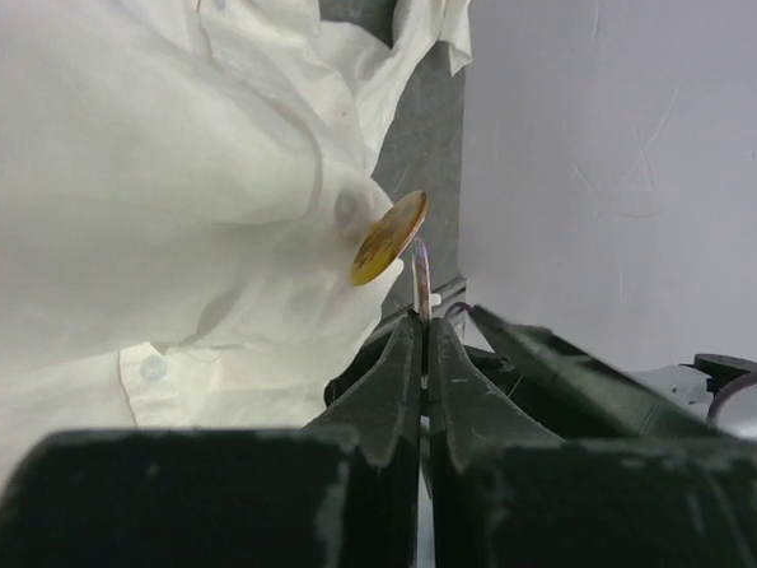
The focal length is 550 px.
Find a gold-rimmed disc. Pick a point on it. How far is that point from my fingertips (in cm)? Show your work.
Where the fingertips would meet: at (426, 333), depth ≈ 14.9 cm
Gold-rimmed disc: at (392, 229), depth ≈ 19.6 cm
Ahead = object depth - fingertip depth = 19.6 - 14.9 = 4.7 cm
Right of the fingertips ≈ -1.3 cm
Down from the fingertips ≈ -3.1 cm
Straight-line distance = √(ahead² + right² + down²) = √(4.7² + (-1.3)² + (-3.1)²) = 5.8 cm
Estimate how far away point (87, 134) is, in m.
0.142
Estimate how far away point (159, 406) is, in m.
0.263
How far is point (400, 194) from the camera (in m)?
0.571
